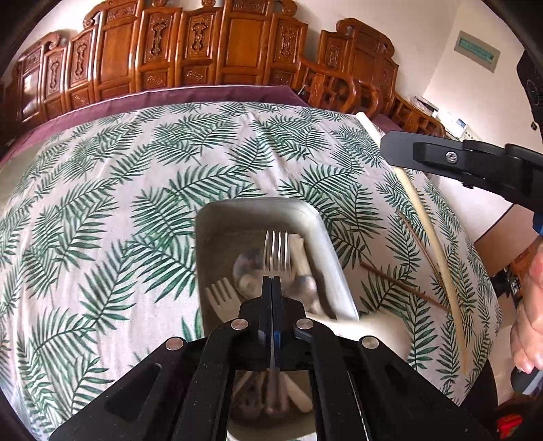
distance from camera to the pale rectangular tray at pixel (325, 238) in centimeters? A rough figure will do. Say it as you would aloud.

twenty centimetres

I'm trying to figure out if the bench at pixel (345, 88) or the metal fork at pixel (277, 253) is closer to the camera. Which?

the metal fork

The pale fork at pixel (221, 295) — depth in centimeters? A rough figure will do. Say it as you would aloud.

eighteen centimetres

